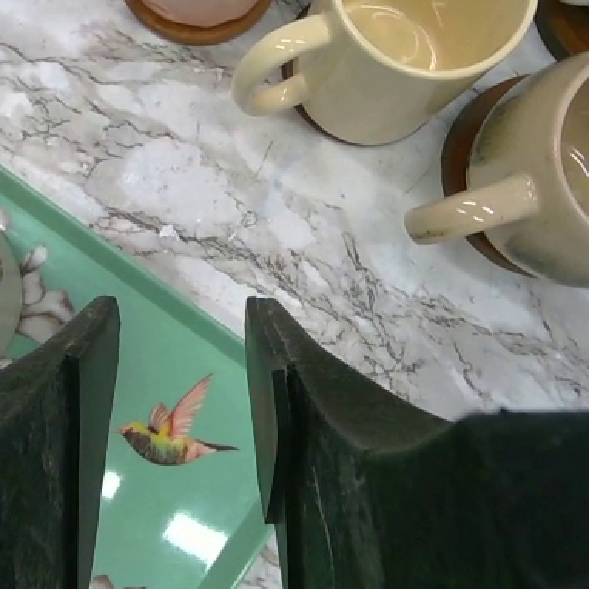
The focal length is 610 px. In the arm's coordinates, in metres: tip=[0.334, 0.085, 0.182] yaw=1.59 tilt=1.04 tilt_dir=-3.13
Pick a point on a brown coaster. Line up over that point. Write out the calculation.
Brown coaster: at (461, 136)
Where the gripper would land: (188, 317)
Gap right in the picture ≈ 0.144 m
Gap up in the picture ≈ 0.092 m
Picture right, in the arm's axes = (cos(yaw), sin(yaw)) = (cos(1.59), sin(1.59)) = (-0.019, 1.000)
Picture up, in the arm's axes = (-sin(yaw), cos(yaw)) = (-1.000, -0.019)
Move = gap right · picture right + gap up · picture up = 0.144 · (-0.019, 1.000) + 0.092 · (-1.000, -0.019) = (-0.095, 0.142) m
Goal = tip + move = (0.334, 0.085) + (-0.095, 0.142) = (0.239, 0.227) m
Length of the move = √((-0.095)² + 0.142²) = 0.171 m
Already lined up (within 0.02 m)? 0.171 ≥ 0.02, so no
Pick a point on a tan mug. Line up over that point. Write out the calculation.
Tan mug: at (585, 156)
Where the gripper would land: (188, 317)
Gap right in the picture ≈ 0.198 m
Gap up in the picture ≈ 0.076 m
Picture right, in the arm's axes = (cos(yaw), sin(yaw)) = (cos(1.59), sin(1.59)) = (-0.019, 1.000)
Picture up, in the arm's axes = (-sin(yaw), cos(yaw)) = (-1.000, -0.019)
Move = gap right · picture right + gap up · picture up = 0.198 · (-0.019, 1.000) + 0.076 · (-1.000, -0.019) = (-0.080, 0.197) m
Goal = tip + move = (0.334, 0.085) + (-0.080, 0.197) = (0.254, 0.282) m
Length of the move = √((-0.080)² + 0.197²) = 0.213 m
Already lined up (within 0.02 m)? 0.213 ≥ 0.02, so no
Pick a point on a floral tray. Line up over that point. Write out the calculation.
Floral tray: at (181, 537)
Where the gripper would land: (188, 317)
Gap right in the picture ≈ -0.004 m
Gap up in the picture ≈ -0.108 m
Picture right, in the arm's axes = (cos(yaw), sin(yaw)) = (cos(1.59), sin(1.59)) = (-0.019, 1.000)
Picture up, in the arm's axes = (-sin(yaw), cos(yaw)) = (-1.000, -0.019)
Move = gap right · picture right + gap up · picture up = -0.004 · (-0.019, 1.000) + (-0.108) · (-1.000, -0.019) = (0.108, -0.002) m
Goal = tip + move = (0.334, 0.085) + (0.108, -0.002) = (0.442, 0.083) m
Length of the move = √(0.108² + (-0.002)²) = 0.108 m
Already lined up (within 0.02 m)? 0.108 ≥ 0.02, so no
